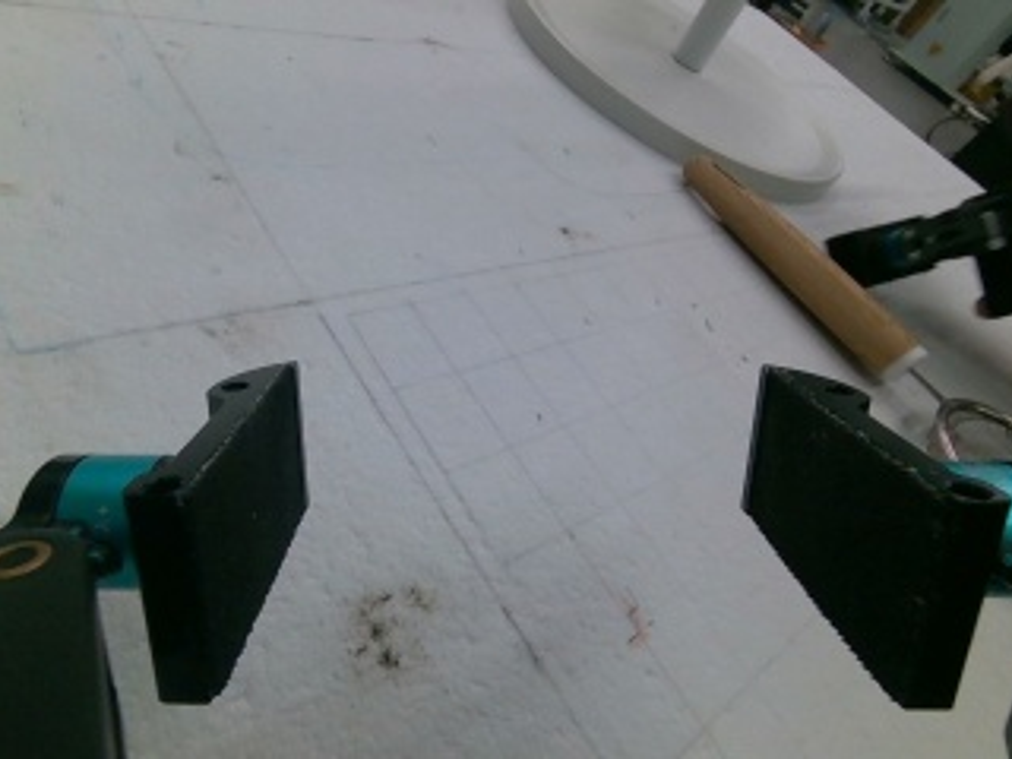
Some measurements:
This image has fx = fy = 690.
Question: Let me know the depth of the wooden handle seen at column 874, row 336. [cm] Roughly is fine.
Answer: Estimated at 25 centimetres.

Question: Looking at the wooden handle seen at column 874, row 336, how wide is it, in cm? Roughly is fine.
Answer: I'd put it at 2 centimetres.

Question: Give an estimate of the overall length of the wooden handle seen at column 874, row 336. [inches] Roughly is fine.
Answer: It comes to about 5 inches.

